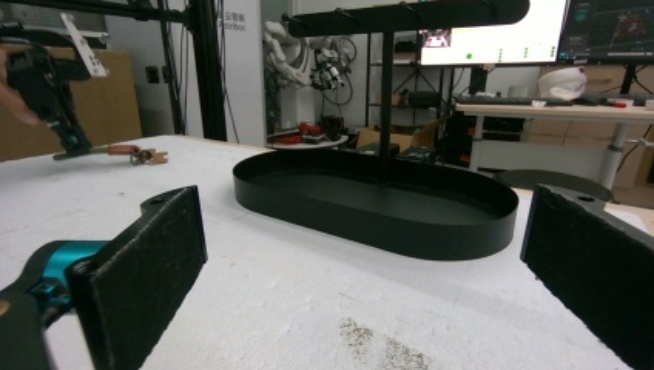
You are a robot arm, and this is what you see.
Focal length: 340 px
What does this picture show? A wrist-camera view of a white table with a black oval tray stand between the gripper's jaws, another gripper by a small brownish item on the left, and lab equipment and screens behind.
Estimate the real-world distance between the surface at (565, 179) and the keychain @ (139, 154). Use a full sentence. The direct distance between the surface at (565, 179) and the keychain @ (139, 154) works out to 114.8 cm.
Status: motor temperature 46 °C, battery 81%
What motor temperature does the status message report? 46 °C
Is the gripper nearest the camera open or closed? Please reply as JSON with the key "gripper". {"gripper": "open"}
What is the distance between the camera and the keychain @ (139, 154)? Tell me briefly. The keychain @ (139, 154) appears at a camera distance of 49.5 cm.
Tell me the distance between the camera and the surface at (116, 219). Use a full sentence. From where the picture was taken, the surface at (116, 219) is about 31.3 cm away.
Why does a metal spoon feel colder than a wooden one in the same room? Metal conducts heat away from your hand faster than wood does.
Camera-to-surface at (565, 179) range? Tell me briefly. The depth of the surface at (565, 179) is 102.7 cm.
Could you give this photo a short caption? Black tray stand on a white table
